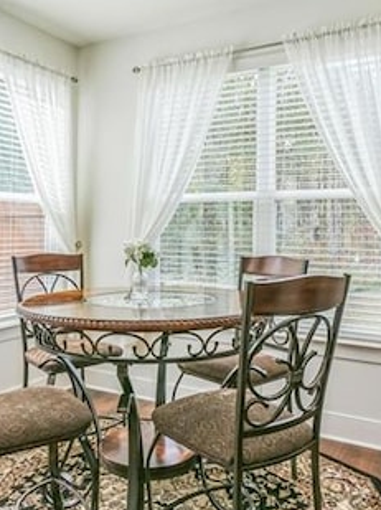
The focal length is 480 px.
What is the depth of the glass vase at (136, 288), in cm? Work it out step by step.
Edge pixels: (143, 268), (136, 305)
True span ~ 19.3 cm
Span in the image = sqrt((143 - 136)**2 + (305 - 268)**2) = 38 px
Distance = focal length * true span / span in the image = 480 * 19.3 / 38 = 243.8 cm
